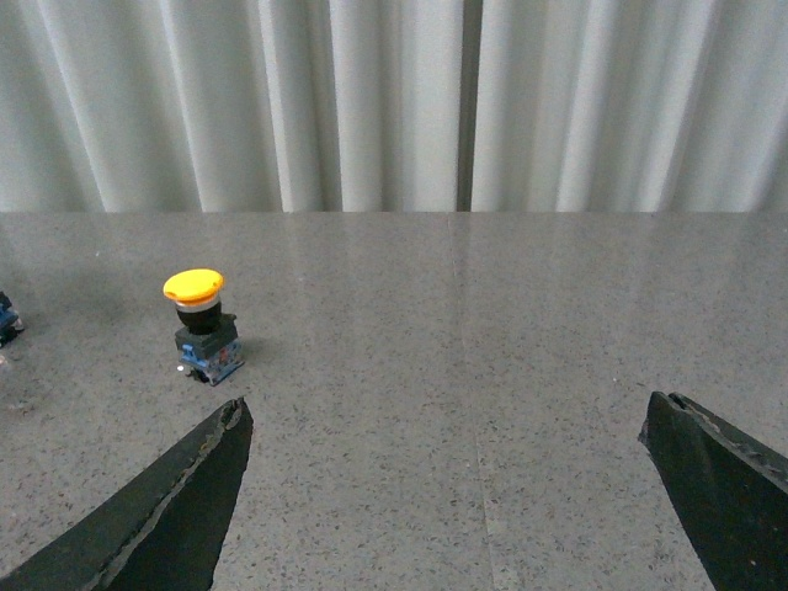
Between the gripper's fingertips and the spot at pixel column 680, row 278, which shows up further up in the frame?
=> the spot at pixel column 680, row 278
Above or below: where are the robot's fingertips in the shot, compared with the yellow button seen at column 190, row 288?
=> below
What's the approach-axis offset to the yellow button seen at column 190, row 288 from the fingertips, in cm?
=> 20.5
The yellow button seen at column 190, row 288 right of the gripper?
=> nope
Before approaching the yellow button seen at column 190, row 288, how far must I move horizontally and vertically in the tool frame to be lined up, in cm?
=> left 14.3, then down 8.4
